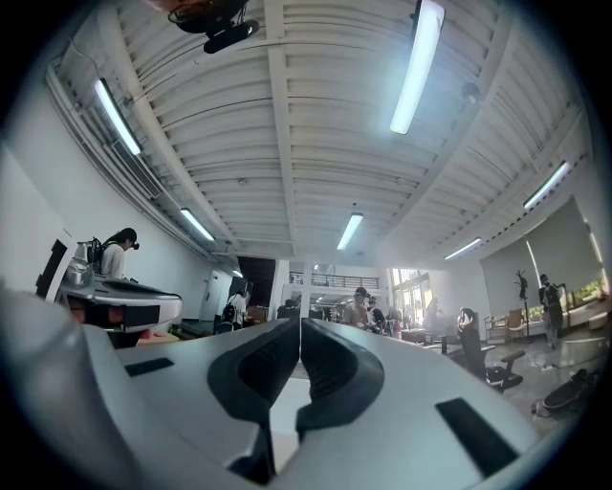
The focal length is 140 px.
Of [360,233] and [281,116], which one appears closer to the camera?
[281,116]

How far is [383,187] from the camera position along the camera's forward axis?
1842 mm

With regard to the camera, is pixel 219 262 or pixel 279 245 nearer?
pixel 279 245

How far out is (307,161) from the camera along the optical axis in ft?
5.448

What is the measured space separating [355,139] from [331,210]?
1.242 metres

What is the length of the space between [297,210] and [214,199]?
1.569m

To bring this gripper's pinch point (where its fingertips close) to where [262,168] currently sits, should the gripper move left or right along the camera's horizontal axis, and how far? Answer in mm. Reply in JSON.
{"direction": "left", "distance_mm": 550}

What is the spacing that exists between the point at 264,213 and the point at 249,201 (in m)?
0.396

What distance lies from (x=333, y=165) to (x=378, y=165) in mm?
576

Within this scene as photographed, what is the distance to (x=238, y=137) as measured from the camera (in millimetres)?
1380

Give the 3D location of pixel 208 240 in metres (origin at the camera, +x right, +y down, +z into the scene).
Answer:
(-2.705, -0.197, 3.717)

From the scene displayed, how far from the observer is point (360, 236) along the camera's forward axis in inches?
121.48

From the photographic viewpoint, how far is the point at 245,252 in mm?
4068

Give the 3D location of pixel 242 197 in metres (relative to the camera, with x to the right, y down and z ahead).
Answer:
(-1.052, -0.863, 2.317)

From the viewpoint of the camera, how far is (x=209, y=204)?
8.088ft

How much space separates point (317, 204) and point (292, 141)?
1.100m

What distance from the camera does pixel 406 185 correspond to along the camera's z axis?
1722 millimetres

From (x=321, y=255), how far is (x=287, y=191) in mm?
2420

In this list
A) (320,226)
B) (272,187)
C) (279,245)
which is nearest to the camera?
(272,187)

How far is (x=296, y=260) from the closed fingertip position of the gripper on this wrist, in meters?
3.915

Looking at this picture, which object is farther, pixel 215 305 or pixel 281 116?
pixel 215 305

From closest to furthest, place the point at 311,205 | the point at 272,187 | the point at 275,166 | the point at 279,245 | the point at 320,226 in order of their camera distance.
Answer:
the point at 275,166 → the point at 272,187 → the point at 311,205 → the point at 320,226 → the point at 279,245

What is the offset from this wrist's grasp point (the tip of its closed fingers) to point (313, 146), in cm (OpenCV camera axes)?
(12.2, -122.6, 137.6)

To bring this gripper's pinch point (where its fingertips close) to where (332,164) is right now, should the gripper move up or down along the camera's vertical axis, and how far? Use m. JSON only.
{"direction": "up", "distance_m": 1.106}

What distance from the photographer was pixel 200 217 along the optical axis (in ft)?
9.457

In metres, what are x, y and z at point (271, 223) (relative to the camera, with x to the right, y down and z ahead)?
(-0.678, -0.507, 2.979)

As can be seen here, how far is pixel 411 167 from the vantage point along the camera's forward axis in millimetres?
1475
